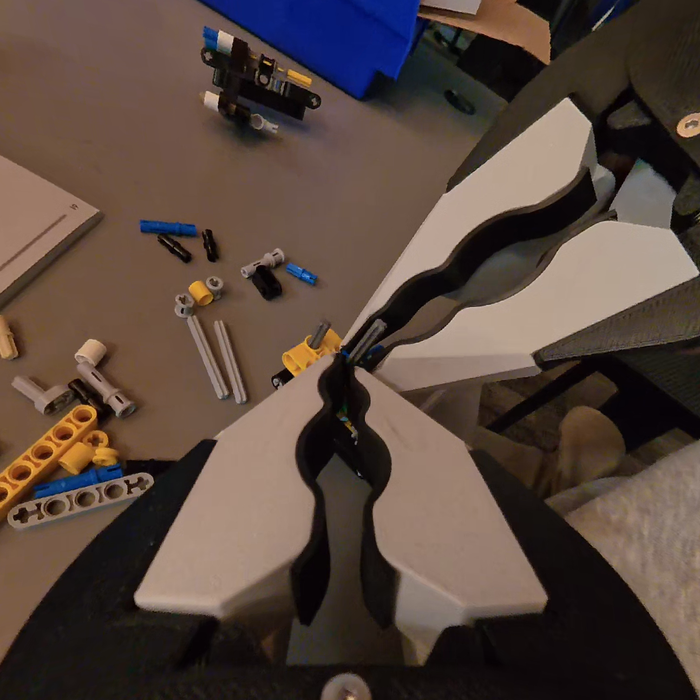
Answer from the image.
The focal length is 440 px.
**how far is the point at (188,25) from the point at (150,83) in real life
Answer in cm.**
8.2 cm

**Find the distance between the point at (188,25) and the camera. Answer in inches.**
12.8 in

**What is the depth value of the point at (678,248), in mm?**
108 mm

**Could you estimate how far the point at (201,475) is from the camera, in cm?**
8.4 cm

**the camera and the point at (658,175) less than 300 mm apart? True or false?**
True

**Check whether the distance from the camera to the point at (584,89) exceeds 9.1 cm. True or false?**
True

